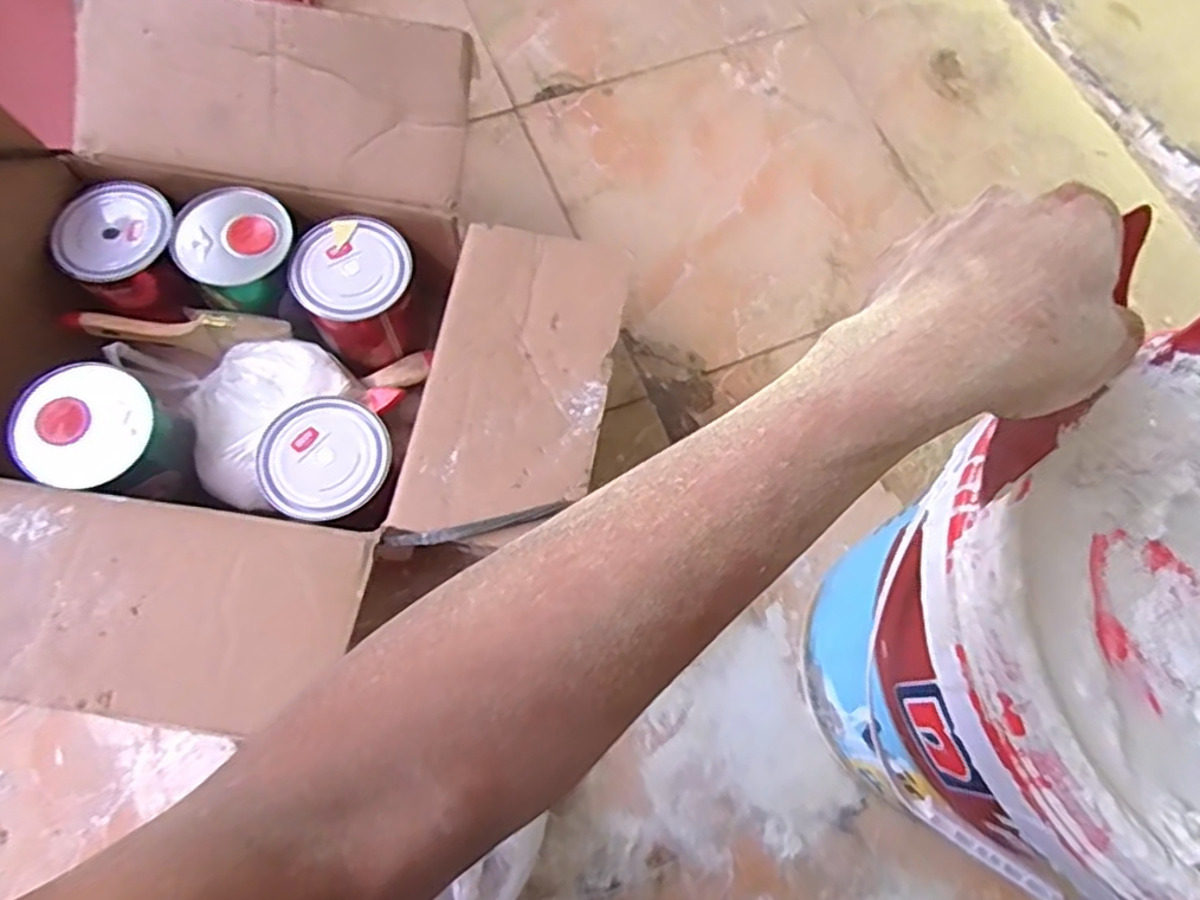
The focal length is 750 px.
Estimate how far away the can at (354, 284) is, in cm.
70.9
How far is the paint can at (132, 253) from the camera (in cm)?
70.2
